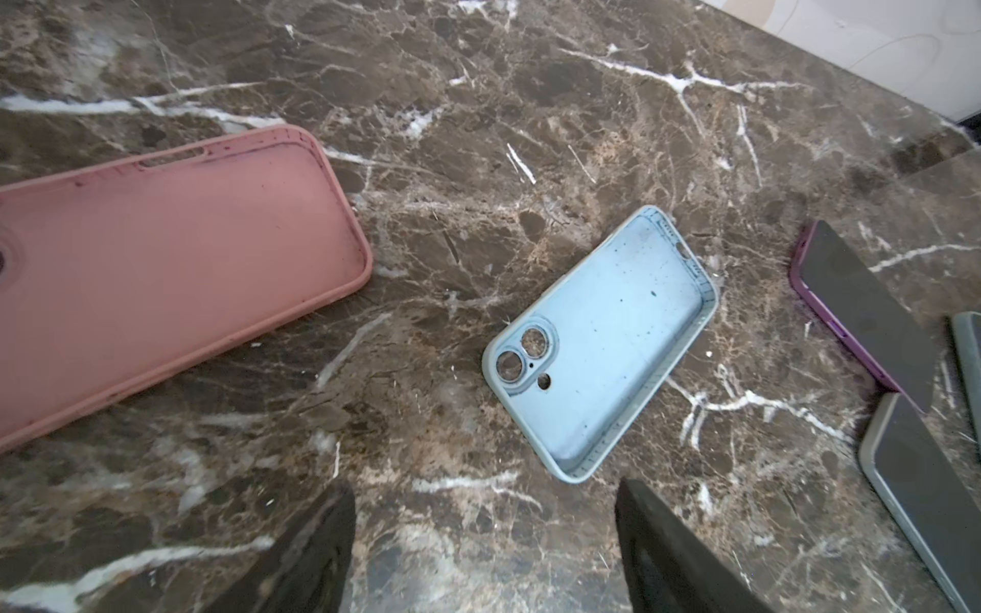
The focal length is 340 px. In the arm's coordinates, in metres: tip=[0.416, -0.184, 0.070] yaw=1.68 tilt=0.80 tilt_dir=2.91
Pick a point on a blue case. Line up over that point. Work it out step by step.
Blue case: at (587, 354)
Going straight down, the gripper lands at: (438, 472)
Offset right in the picture: about 0.076 m
Offset up in the picture: about 0.050 m
Picture right, in the arm's axes = (cos(yaw), sin(yaw)) = (cos(1.68), sin(1.68)) = (-0.109, 0.994)
Picture up, in the arm's axes = (-sin(yaw), cos(yaw)) = (-0.994, -0.109)
Move = offset right * picture right + offset up * picture up = 0.076 * (-0.109, 0.994) + 0.050 * (-0.994, -0.109) = (-0.058, 0.070) m
New position = tip + move = (0.416, -0.184) + (-0.058, 0.070) = (0.358, -0.114) m
Distance to move = sqrt((-0.058)^2 + 0.070^2) = 0.091 m
Lined up before the move (within 0.02 m)? 0.091 >= 0.02, so no
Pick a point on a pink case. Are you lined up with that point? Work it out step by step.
Pink case: at (158, 262)
Going straight down, the gripper lands at: (438, 472)
Offset right in the picture: about -0.111 m
Offset up in the picture: about 0.073 m
Picture right, in the arm's axes = (cos(yaw), sin(yaw)) = (cos(1.68), sin(1.68)) = (-0.109, 0.994)
Picture up, in the arm's axes = (-sin(yaw), cos(yaw)) = (-0.994, -0.109)
Move = offset right * picture right + offset up * picture up = -0.111 * (-0.109, 0.994) + 0.073 * (-0.994, -0.109) = (-0.060, -0.118) m
New position = tip + move = (0.416, -0.184) + (-0.060, -0.118) = (0.356, -0.302) m
Distance to move = sqrt((-0.060)^2 + (-0.118)^2) = 0.132 m
Lined up (within 0.02 m)? 0.132 >= 0.02, so no
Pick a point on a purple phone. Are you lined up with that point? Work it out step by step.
Purple phone: at (839, 288)
Going straight down, the gripper lands at: (438, 472)
Offset right in the picture: about 0.294 m
Offset up in the picture: about 0.105 m
Picture right, in the arm's axes = (cos(yaw), sin(yaw)) = (cos(1.68), sin(1.68)) = (-0.109, 0.994)
Picture up, in the arm's axes = (-sin(yaw), cos(yaw)) = (-0.994, -0.109)
Move = offset right * picture right + offset up * picture up = 0.294 * (-0.109, 0.994) + 0.105 * (-0.994, -0.109) = (-0.136, 0.281) m
New position = tip + move = (0.416, -0.184) + (-0.136, 0.281) = (0.280, 0.097) m
Distance to move = sqrt((-0.136)^2 + 0.281^2) = 0.312 m
Lined up (within 0.02 m)? 0.312 >= 0.02, so no
